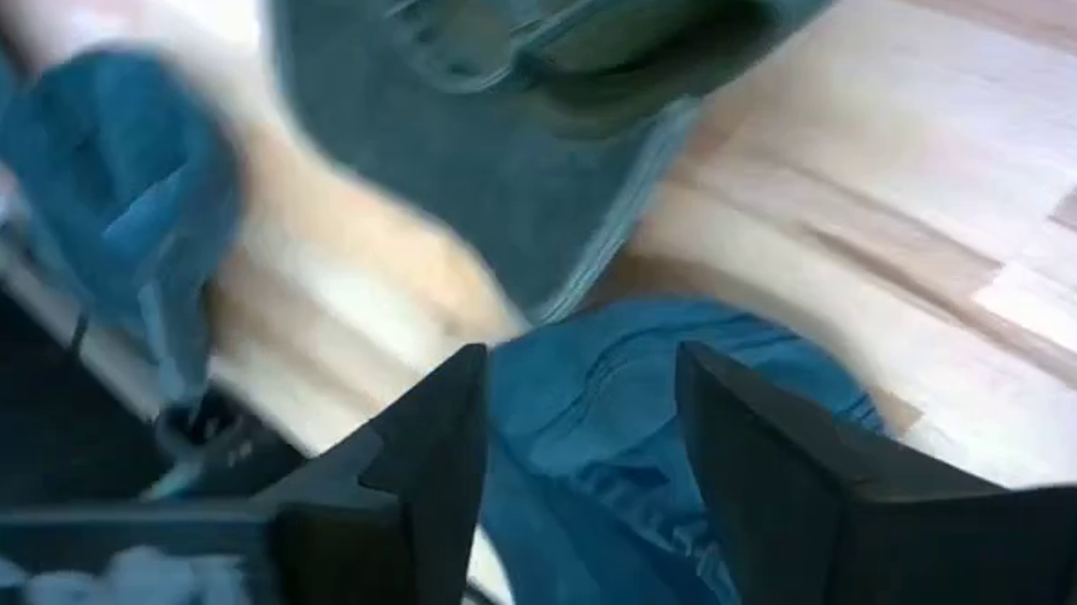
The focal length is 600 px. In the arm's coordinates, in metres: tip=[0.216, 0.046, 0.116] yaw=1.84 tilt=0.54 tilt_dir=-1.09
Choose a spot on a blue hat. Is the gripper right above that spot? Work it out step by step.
Blue hat: pixel (659, 403)
Going straight down, the gripper lands at: (754, 179)
Error right in the picture ~ -0.015 m
Error up in the picture ~ -0.084 m
Picture right, in the arm's axes = (cos(yaw), sin(yaw)) = (cos(1.84), sin(1.84)) = (-0.266, 0.964)
Picture up, in the arm's axes = (-sin(yaw), cos(yaw)) = (-0.964, -0.266)
Move = error right * picture right + error up * picture up = -0.015 * (-0.266, 0.964) + (-0.084) * (-0.964, -0.266) = (0.085, 0.008) m
New position = tip + move = (0.216, 0.046) + (0.085, 0.008) = (0.301, 0.054) m
Distance to move = sqrt(0.085**2 + 0.008**2) = 0.085 m
Lined up (within 0.02 m)? 0.085 >= 0.02, so no
